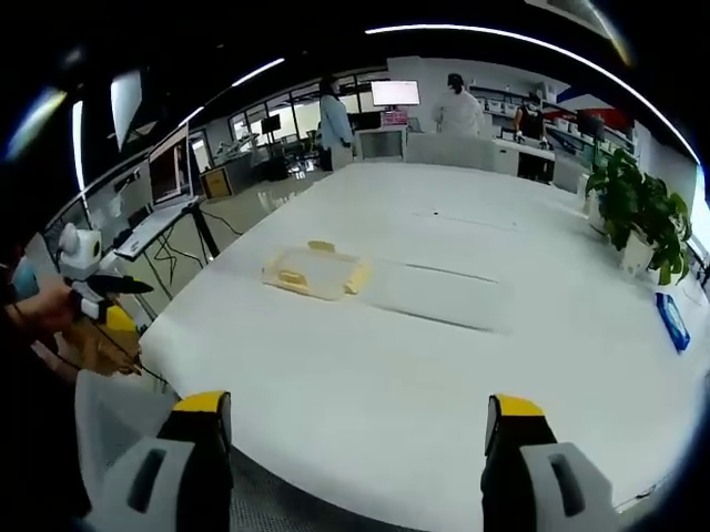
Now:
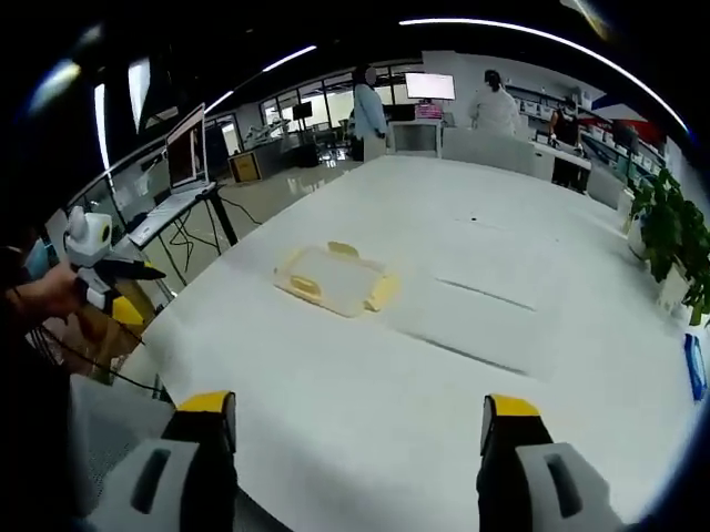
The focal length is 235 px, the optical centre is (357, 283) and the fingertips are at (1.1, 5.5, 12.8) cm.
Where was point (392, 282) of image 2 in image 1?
[367, 270]
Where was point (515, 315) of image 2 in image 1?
[479, 287]
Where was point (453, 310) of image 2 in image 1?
[422, 287]
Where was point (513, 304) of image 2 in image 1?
[477, 278]
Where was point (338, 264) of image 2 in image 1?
[319, 260]
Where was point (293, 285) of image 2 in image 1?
[281, 279]
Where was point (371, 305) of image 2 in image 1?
[350, 289]
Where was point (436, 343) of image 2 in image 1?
[408, 313]
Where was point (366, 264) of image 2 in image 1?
[343, 258]
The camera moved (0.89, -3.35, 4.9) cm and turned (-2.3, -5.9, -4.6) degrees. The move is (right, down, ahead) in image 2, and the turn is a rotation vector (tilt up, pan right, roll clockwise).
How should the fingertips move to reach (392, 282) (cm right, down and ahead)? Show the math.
Match in image 1: (367, 270)
Lens distortion: small
With the camera's turn undone = (367, 270) rotated by (2.3, 5.9, 4.6) degrees = (393, 262)
Disparity in y = 262 − 282 = -20 px
Pixels from centre = 262 − 283 = -21 px
Depth = (focal length × move down − pixels from centre × move ahead) ÷ disparity = (235 × (-3.35) − (-21) × 4.9) ÷ (-20) = (-787.25 − (-102.9)) ÷ (-20) = -684.35 ÷ (-20) = 34.2 cm
Right of the camera = (x − centre x) × depth ÷ focal length = (392 − 357) × 34.2 ÷ 235 = 5.1 cm
Down from the camera = (y − centre y) × depth ÷ focal length = (282 − 283) × 34.2 ÷ 235 = -0.1 cm
Offset = (right, down, depth) − fingertips = (5.1, -0.1, 34.2) − (1.1, 5.5, 12.8) = (4.0, -5.6, 21.4) cm
Would the fingertips close on that exact spot? no
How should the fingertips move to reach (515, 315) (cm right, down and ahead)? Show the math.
Match in image 1: (479, 287)
Lens distortion: too large to triangulate
Depth by eye ≈ 26.0 cm
Right of the camera ≈ 21.1 cm
Down from the camera ≈ 4.2 cm
Offset = (right, down, depth) − fingertips = (21.1, 4.2, 26.0) − (1.1, 5.5, 12.8) = (20.0, -1.3, 13.2) cm
Would the fingertips close on that exact spot? no
